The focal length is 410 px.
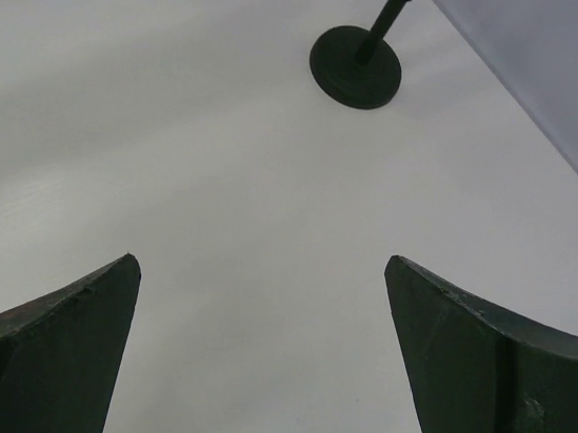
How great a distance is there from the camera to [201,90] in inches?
16.11

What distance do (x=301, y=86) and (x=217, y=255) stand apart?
0.696ft

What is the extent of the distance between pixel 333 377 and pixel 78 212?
0.823 feet

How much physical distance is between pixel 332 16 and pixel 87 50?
28.5cm

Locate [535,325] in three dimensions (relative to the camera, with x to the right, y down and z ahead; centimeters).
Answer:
(5.3, 2.4, 9.1)

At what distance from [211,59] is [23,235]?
24.8 cm

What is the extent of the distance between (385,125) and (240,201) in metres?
0.193

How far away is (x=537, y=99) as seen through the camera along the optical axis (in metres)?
0.551

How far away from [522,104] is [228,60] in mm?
399

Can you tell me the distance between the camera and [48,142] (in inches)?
13.65

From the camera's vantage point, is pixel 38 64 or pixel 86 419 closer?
pixel 86 419

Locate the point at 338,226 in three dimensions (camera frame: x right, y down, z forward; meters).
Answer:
(0.047, 0.009, 0.397)

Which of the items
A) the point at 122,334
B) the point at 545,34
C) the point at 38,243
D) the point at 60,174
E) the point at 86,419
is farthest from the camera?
the point at 545,34

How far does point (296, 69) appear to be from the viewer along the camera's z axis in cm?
45.3

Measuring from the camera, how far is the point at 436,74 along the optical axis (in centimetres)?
51.4

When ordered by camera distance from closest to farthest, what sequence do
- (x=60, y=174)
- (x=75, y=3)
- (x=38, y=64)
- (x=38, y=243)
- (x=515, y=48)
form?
(x=38, y=243) < (x=60, y=174) < (x=38, y=64) < (x=75, y=3) < (x=515, y=48)

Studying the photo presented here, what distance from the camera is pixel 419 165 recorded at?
1.484ft

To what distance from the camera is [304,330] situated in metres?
0.351

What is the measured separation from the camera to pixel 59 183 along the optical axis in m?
0.337

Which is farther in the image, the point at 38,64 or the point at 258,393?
the point at 38,64

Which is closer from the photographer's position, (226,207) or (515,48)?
(226,207)

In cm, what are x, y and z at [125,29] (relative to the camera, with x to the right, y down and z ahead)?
(-16.7, -19.1, 41.1)

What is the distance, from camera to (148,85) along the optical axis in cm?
39.5
